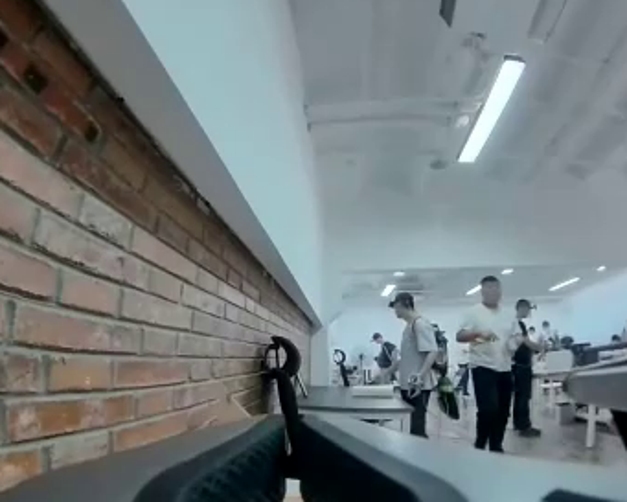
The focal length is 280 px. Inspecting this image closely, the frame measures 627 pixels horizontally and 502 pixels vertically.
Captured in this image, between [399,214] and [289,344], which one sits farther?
[399,214]

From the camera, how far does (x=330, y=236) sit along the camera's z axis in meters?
3.585

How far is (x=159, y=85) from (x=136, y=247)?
274mm

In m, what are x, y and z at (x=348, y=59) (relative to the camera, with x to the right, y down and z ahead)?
(0.297, -1.522, 1.980)

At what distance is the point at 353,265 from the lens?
3452 millimetres

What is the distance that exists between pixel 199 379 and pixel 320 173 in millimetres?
2933

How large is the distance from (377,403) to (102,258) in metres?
1.886

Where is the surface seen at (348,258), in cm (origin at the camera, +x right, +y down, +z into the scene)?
(44.5, 9.1, 348.5)

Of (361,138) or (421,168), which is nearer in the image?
(361,138)

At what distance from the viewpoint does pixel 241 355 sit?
918 millimetres

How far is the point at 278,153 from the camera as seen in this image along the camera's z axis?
1023 mm

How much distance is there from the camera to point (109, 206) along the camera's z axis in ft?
1.222

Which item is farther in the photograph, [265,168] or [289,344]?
[289,344]

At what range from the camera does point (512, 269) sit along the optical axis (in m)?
3.307

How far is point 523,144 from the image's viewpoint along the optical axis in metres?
2.840

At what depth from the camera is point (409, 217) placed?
352.9 cm

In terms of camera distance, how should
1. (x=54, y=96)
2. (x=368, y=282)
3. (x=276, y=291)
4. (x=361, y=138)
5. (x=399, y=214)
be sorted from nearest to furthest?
(x=54, y=96) → (x=276, y=291) → (x=361, y=138) → (x=399, y=214) → (x=368, y=282)

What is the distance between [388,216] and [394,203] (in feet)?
0.653

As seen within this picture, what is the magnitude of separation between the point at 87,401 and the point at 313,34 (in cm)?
233.4

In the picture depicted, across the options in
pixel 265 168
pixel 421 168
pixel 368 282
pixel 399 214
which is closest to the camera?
pixel 265 168

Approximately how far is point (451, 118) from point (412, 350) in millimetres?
1958

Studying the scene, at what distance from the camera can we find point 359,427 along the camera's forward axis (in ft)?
0.294

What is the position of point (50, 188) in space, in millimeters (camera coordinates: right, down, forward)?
(-335, -89, 263)
